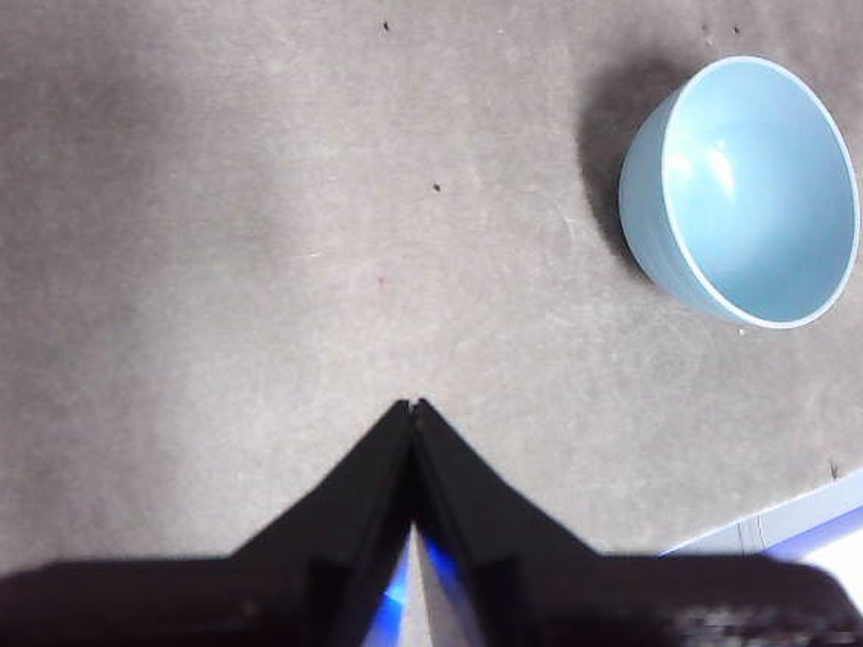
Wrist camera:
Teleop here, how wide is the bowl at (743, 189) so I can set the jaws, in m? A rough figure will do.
About 0.11 m
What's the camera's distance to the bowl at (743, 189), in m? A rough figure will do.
About 0.36 m
